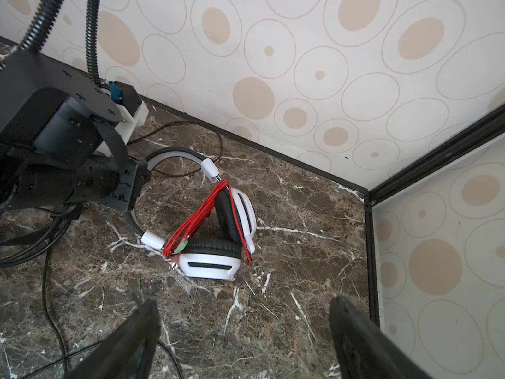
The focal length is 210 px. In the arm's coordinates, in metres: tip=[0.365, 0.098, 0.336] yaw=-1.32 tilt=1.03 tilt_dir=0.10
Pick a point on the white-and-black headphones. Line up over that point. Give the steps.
White-and-black headphones: at (210, 262)
Going straight down, the gripper lands at: (197, 319)
Gap right in the picture ≈ 0.003 m
Gap up in the picture ≈ 0.061 m
Picture right, in the arm's axes = (cos(yaw), sin(yaw)) = (cos(-1.32), sin(-1.32)) = (0.248, -0.969)
Picture up, in the arm's axes = (-sin(yaw), cos(yaw)) = (0.969, 0.248)
Move = gap right · picture right + gap up · picture up = 0.003 · (0.248, -0.969) + 0.061 · (0.969, 0.248) = (0.060, 0.012) m
New position = tip + move = (0.365, 0.098) + (0.060, 0.012) = (0.425, 0.110) m
Length of the move = √(0.060² + 0.012²) = 0.061 m
Lined up before moving (within 0.02 m)? 0.061 ≥ 0.02, so no
